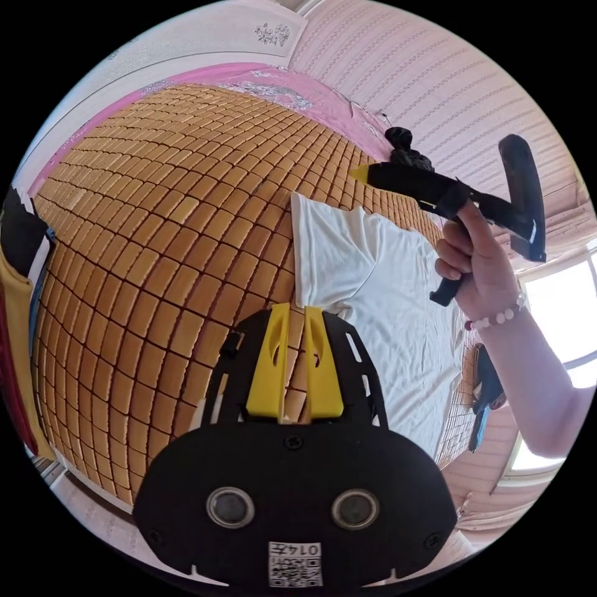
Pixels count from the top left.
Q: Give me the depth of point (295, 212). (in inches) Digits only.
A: 7.6
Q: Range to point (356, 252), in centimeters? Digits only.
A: 21.8
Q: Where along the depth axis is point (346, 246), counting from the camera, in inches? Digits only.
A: 8.5
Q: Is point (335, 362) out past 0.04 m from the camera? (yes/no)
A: Yes
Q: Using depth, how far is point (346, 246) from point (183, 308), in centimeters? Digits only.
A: 19.8
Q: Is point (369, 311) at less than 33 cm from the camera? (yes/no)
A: Yes
